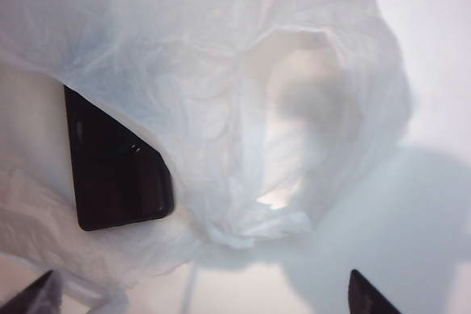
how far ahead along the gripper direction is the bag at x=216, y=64 around 18.8 centimeters
